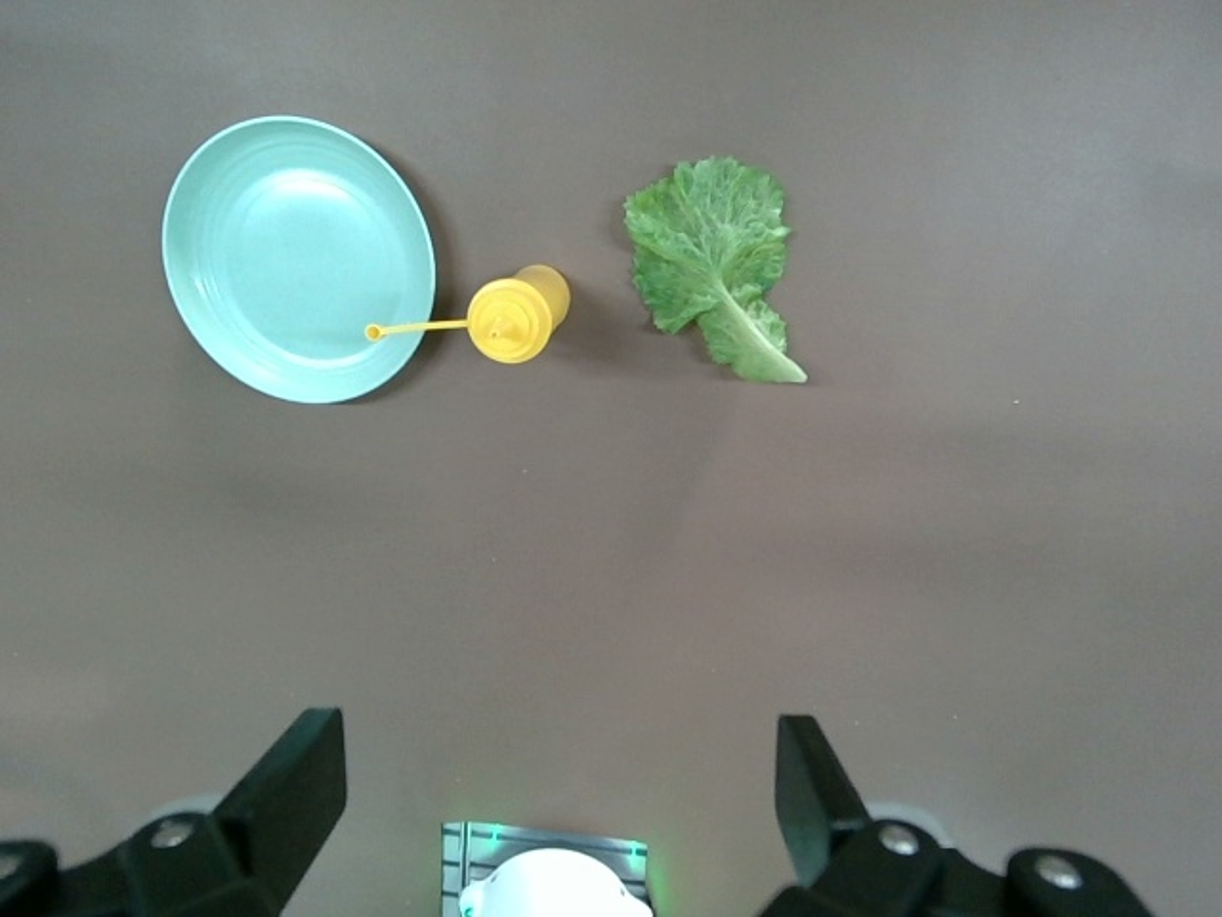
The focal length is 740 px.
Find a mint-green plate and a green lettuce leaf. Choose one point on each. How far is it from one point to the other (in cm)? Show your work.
Mint-green plate: at (294, 237), depth ≈ 53.9 cm
Green lettuce leaf: at (707, 228), depth ≈ 51.3 cm
Offset in the image plane ≈ 29.9 cm
Depth offset = 53.9 − 51.3 = 2.6 cm
Straight-line distance = √(offset in the image plane² + depth offset²) = √(29.9² + 2.6²) = 30.0 cm
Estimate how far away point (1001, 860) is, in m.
0.685
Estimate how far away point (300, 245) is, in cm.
54.0
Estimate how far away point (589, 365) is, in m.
0.563
